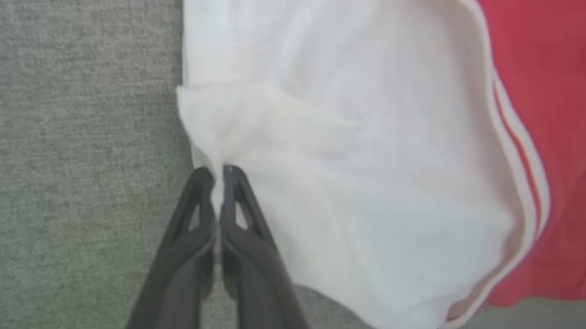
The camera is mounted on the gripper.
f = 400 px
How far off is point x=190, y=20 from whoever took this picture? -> approximately 10.2 centimeters
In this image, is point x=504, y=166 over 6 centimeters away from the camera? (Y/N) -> Y
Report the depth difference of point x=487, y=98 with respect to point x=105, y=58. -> approximately 5.4 centimeters
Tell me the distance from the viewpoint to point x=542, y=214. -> approximately 16.0 centimeters
